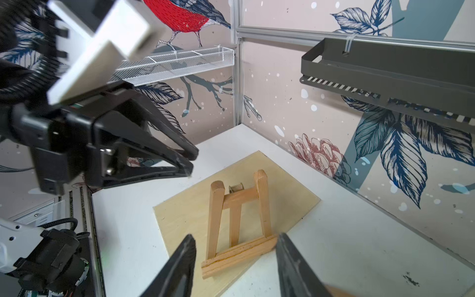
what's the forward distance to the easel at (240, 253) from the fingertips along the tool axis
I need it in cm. About 18.8cm along the axis.
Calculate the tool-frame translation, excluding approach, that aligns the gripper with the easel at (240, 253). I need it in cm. Go 0.7cm right and 30.2cm down.
